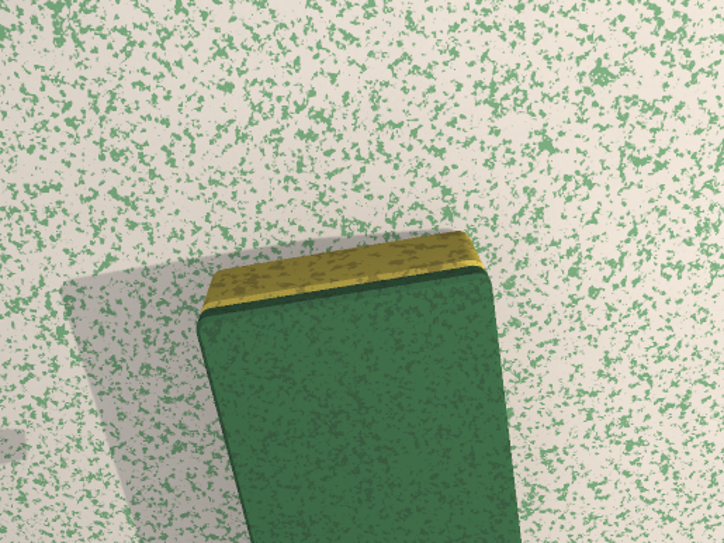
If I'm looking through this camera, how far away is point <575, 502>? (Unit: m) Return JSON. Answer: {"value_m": 0.213}
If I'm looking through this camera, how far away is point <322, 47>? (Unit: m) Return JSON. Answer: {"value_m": 0.164}
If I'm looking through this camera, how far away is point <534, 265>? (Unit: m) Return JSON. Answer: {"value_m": 0.186}
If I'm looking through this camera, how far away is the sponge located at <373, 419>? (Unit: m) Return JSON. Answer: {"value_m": 0.168}
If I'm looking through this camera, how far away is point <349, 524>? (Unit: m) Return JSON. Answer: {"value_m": 0.179}
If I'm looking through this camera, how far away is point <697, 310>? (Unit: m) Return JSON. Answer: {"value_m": 0.192}
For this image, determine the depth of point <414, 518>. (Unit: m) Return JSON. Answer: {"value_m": 0.179}
